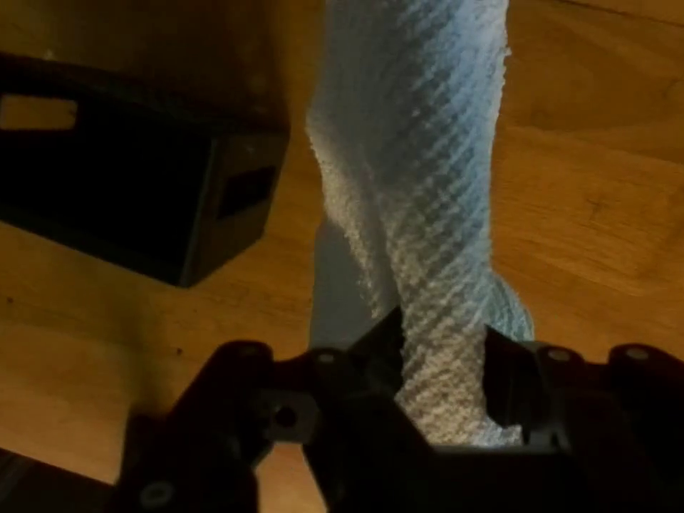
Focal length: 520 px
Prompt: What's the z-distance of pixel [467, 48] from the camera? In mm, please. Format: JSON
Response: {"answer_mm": 137}

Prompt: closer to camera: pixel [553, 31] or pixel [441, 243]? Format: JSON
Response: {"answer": "pixel [441, 243]"}

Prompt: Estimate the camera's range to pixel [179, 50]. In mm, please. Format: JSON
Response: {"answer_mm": 360}

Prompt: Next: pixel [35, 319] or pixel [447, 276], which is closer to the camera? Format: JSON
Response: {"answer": "pixel [447, 276]"}

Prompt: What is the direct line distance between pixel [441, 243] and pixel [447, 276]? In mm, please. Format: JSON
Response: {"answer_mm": 9}

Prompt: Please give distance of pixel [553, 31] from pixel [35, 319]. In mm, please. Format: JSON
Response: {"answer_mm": 448}

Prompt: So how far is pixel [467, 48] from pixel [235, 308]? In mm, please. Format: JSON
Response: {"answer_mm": 307}

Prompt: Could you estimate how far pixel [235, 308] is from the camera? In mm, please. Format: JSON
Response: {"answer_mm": 405}

